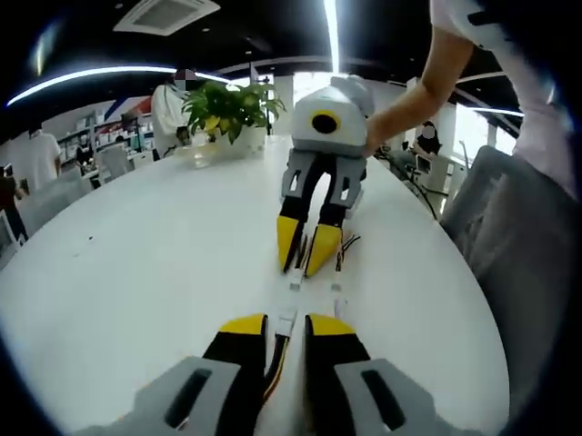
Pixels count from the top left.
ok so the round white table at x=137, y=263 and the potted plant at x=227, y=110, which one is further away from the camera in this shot the potted plant
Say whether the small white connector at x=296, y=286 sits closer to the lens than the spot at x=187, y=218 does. yes
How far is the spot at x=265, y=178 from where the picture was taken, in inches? 17.2 inches
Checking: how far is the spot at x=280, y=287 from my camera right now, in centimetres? 16.1 centimetres
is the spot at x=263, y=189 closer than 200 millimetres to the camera no
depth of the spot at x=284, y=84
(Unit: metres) 4.298 metres
